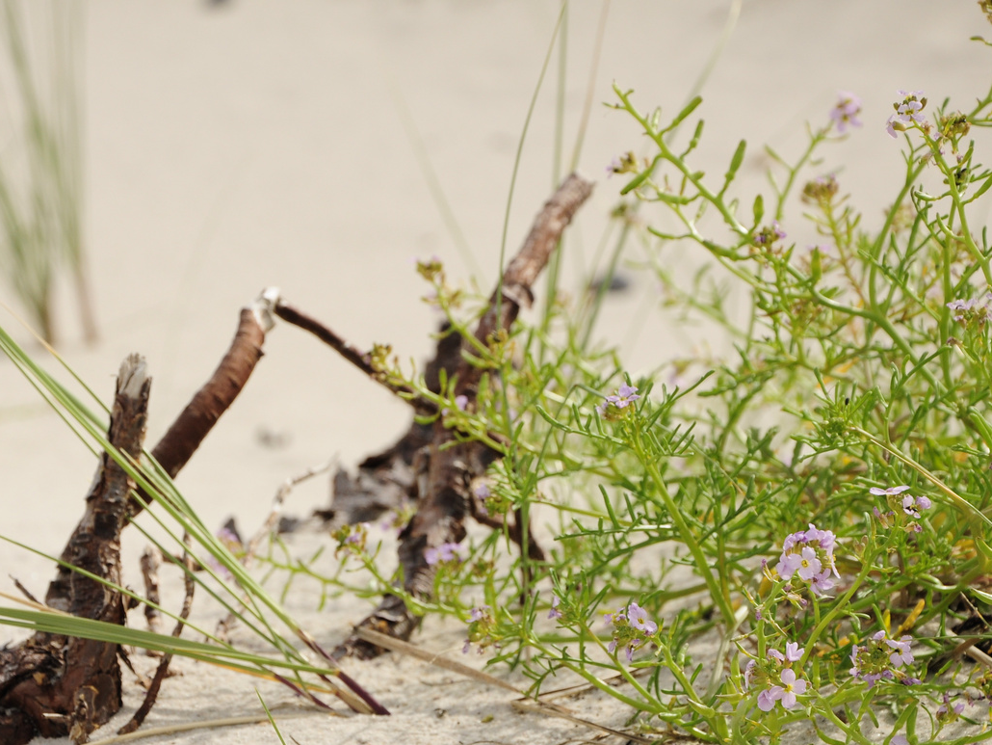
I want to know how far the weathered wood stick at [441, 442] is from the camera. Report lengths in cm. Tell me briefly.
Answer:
I'd estimate 56.6 cm.
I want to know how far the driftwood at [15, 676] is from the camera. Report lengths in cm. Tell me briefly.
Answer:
I'd estimate 48.0 cm.
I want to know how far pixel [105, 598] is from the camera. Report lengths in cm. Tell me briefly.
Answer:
I'd estimate 48.2 cm.
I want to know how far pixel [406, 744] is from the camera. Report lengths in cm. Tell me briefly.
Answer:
I'd estimate 47.9 cm.
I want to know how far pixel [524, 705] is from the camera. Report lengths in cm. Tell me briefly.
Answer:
I'd estimate 49.3 cm.
